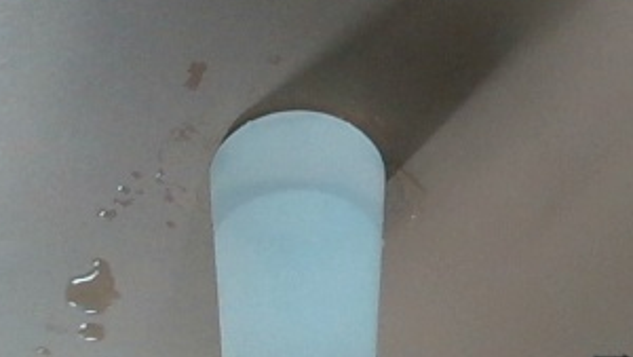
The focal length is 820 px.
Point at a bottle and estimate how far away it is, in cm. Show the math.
Pixel: (296, 284)
Edge pixels: (220, 343), (376, 343)
Apparent span = 376 - 220 = 156 px
True span: about 5.0 cm
Distance = focal length * true span / apparent span = 820 * 5.0 / 156 = 26.3 cm
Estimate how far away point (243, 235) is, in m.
0.281
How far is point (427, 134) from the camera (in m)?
0.337
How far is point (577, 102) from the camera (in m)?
0.334
